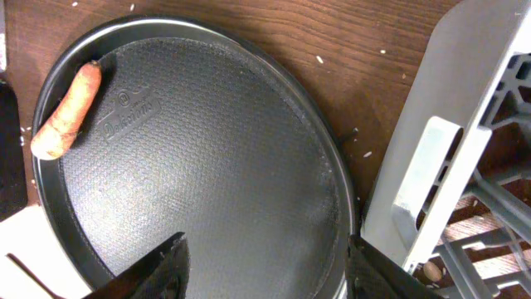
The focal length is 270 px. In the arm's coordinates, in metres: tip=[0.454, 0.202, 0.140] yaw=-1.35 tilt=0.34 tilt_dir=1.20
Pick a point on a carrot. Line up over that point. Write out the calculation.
Carrot: pixel (52, 141)
Spot straight below the gripper: (311, 153)
Gap right in the picture ≈ -0.263 m
Gap up in the picture ≈ -0.003 m
Picture right, in the arm's axes = (cos(yaw), sin(yaw)) = (cos(-1.35), sin(-1.35)) = (0.219, -0.976)
Picture up, in the arm's axes = (-sin(yaw), cos(yaw)) = (0.976, 0.219)
Move = gap right × picture right + gap up × picture up = -0.263 × (0.219, -0.976) + (-0.003) × (0.976, 0.219) = (-0.061, 0.256) m
Target = tip + move = (0.454, 0.202) + (-0.061, 0.256) = (0.393, 0.458) m
Length of the move = √((-0.061)² + 0.256²) = 0.263 m
Already lined up (within 0.02 m)? 0.263 ≥ 0.02, so no
